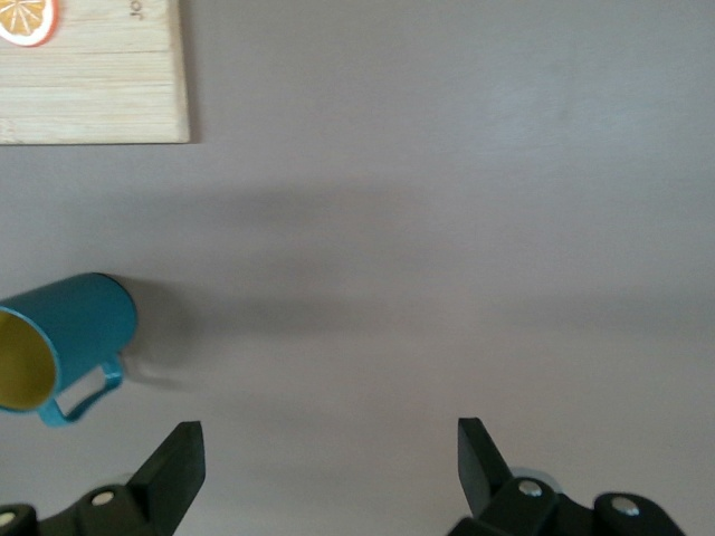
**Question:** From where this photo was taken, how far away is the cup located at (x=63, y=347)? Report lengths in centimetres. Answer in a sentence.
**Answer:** The photo places the cup located at (x=63, y=347) at a depth of 29.0cm.

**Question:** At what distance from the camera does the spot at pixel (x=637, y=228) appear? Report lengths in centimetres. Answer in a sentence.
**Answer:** By my estimate, the spot at pixel (x=637, y=228) is 31.2cm from the camera.

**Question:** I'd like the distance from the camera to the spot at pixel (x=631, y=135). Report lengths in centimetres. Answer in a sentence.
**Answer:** The distance between the lens and the spot at pixel (x=631, y=135) is 29.7cm.

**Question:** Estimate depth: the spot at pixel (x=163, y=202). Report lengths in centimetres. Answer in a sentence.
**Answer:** In this image, the depth of the spot at pixel (x=163, y=202) is roughly 34.3cm.

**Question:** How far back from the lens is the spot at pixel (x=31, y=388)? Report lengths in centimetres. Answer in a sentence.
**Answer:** In camera coordinates, the spot at pixel (x=31, y=388) has a depth of 31.3cm.

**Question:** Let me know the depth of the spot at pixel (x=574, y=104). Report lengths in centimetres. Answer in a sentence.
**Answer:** The distance between the lens and the spot at pixel (x=574, y=104) is 29.6cm.

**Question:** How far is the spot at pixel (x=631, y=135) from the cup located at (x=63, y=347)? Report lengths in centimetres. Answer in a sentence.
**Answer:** Between the spot at pixel (x=631, y=135) and the cup located at (x=63, y=347), the distance is 41.6cm.

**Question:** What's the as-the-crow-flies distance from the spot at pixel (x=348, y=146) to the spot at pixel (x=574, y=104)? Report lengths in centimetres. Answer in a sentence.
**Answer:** Measured in 3D, the distance from the spot at pixel (x=348, y=146) to the spot at pixel (x=574, y=104) is 16.0cm.

